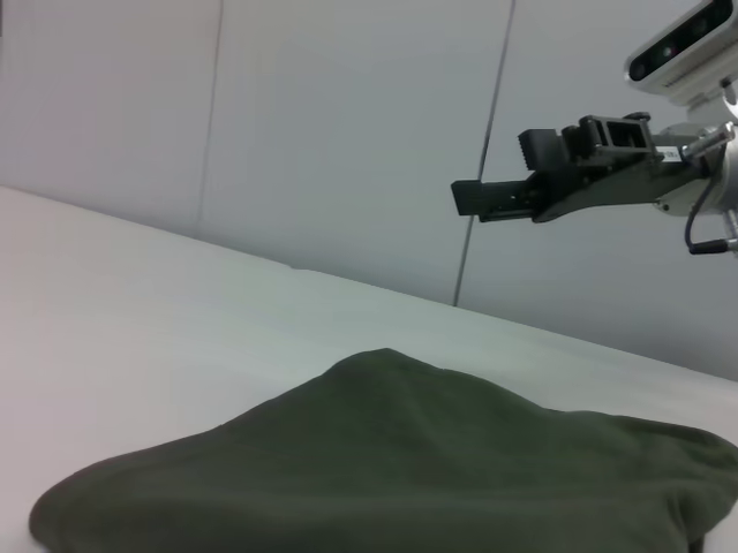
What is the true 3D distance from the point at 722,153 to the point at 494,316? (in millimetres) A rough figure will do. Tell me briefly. 501 millimeters
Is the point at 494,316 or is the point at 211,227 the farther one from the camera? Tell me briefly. It's the point at 211,227.
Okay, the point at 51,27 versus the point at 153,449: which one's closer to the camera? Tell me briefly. The point at 153,449 is nearer the lens.
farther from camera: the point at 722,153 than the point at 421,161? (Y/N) N.
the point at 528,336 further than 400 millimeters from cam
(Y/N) Y.
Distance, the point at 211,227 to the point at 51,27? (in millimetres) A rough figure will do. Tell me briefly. It comes to 400 millimeters.
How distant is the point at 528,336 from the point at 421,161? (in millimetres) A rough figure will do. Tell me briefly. It comes to 270 millimeters.
